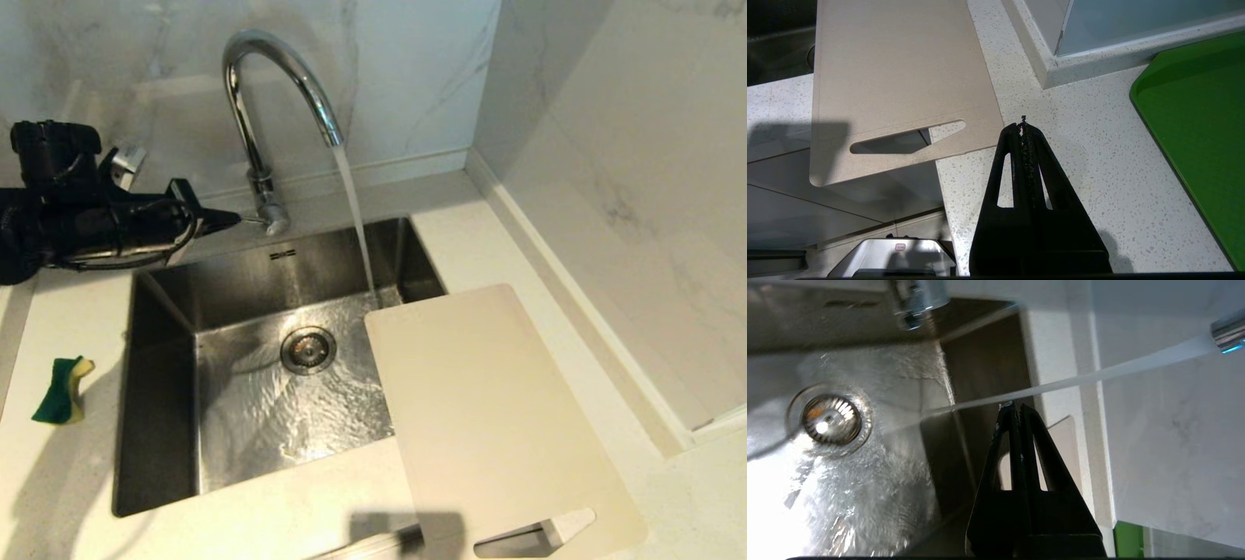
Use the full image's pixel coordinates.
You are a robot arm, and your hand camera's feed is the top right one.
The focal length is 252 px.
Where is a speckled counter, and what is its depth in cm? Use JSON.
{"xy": [1097, 163], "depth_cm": 30.8}
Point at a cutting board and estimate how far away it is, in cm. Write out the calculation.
Position in the image: (899, 74)
Edges: (812, 93), (994, 93)
Size in pixels = 994 - 812 = 182 px
Physical size ≈ 24.1 cm
Distance from the camera = focal length · physical size / size in pixels = 252 · 24.1 / 182 = 33.4 cm
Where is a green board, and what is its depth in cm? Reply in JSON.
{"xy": [1198, 105], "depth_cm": 34.1}
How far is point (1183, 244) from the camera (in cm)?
26.5
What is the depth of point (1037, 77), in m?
0.359
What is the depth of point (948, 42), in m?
0.356
